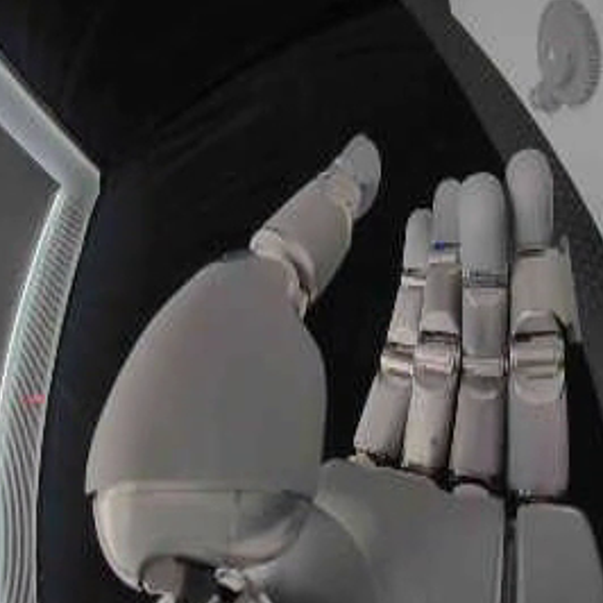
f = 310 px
Operator: Camera distance of point [207, 96]? Use a full sentence.
Robot: The z-distance from the camera to point [207, 96] is 6.9 ft.
Operator: Checking: how far is point [234, 128] from point [155, 91]? Use a full sentence.
Robot: In the real scene, point [234, 128] and point [155, 91] are separated by 3.1 ft, point to point.
Operator: the camera and point [214, 60] less than 10 ft apart?
Robot: Yep.
Operator: Need depth of point [234, 128] from the camera. Use a full sentence.
Robot: From where the picture was taken, point [234, 128] is about 5.6 ft away.
Operator: depth from camera for point [173, 250]
Use a full sentence.
Robot: In camera coordinates, point [173, 250] has a depth of 4.8 ft.
Operator: what depth is point [574, 216] at
Use a full sentence.
Robot: Point [574, 216] appears at a camera distance of 0.6 ft.
